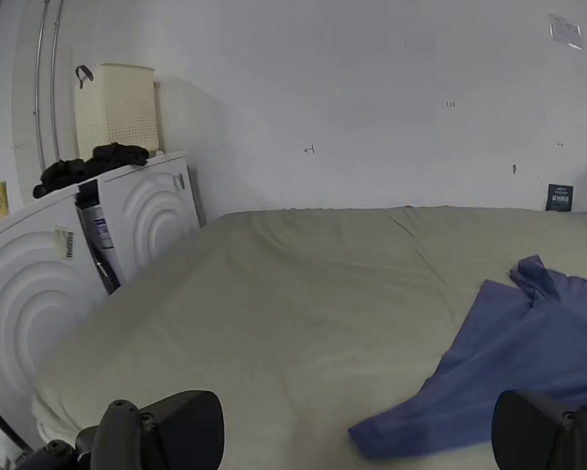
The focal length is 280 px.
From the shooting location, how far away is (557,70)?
2.434 feet

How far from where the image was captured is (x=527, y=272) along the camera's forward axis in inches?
18.44

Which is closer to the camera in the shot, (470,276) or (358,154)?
(470,276)

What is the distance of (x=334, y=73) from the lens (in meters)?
1.100

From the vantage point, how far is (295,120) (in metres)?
1.222

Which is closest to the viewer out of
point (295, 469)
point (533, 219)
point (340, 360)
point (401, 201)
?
point (295, 469)

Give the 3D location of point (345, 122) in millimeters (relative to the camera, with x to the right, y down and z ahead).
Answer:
(210, -507, 1164)

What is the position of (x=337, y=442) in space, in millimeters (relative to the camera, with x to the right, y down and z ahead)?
(40, 247, 264)

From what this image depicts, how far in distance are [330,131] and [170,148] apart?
2.917ft

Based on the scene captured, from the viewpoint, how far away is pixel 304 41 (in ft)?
3.532

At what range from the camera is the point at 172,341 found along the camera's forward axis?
1.630 ft

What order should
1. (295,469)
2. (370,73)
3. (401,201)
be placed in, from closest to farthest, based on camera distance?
(295,469), (370,73), (401,201)

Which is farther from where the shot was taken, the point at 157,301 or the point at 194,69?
the point at 194,69

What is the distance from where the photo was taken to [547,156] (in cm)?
91.0

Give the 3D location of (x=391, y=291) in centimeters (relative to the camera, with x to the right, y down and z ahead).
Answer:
(20.2, 11.6, 53.8)

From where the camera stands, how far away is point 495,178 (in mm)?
1039

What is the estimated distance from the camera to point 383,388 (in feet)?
1.067

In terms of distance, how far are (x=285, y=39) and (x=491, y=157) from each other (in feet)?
3.620

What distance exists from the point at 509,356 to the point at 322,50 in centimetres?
129.9

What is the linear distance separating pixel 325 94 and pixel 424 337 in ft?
3.614

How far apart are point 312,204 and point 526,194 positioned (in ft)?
3.539

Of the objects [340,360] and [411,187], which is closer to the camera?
[340,360]

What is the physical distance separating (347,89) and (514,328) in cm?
112.4
